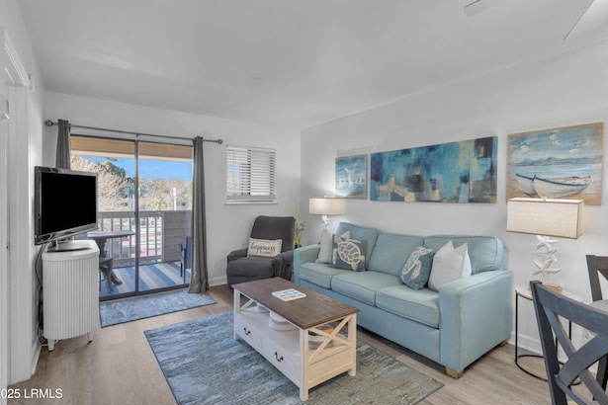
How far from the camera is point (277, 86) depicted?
11.1 feet

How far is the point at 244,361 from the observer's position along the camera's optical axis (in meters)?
2.55

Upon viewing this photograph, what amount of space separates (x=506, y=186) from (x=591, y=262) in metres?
1.24

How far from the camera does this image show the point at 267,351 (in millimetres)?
2434

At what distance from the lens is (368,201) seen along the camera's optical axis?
13.8 ft

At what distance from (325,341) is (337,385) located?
337mm

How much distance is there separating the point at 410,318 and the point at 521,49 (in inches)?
91.2

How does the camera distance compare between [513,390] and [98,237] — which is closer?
[513,390]

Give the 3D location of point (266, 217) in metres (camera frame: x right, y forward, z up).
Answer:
(-0.57, 4.82, -0.23)

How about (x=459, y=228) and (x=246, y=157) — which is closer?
(x=459, y=228)

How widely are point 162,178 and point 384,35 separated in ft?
11.0

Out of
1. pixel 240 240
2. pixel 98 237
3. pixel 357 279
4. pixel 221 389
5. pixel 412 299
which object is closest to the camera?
pixel 221 389

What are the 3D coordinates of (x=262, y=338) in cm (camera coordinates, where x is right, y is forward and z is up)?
(-33, 248, -107)

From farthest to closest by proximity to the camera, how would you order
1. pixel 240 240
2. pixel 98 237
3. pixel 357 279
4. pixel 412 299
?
pixel 240 240 → pixel 98 237 → pixel 357 279 → pixel 412 299

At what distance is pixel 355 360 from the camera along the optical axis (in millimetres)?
2342

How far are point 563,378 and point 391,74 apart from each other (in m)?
2.68

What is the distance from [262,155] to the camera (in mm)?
5156

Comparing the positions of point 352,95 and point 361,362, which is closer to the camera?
point 361,362

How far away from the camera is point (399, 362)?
2.56 metres

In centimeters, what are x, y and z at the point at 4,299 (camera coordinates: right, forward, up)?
(-163, 171, -53)

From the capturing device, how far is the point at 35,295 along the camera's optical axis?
265cm

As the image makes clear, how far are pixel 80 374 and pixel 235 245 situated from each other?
2.66 meters

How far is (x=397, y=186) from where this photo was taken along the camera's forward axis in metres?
3.80
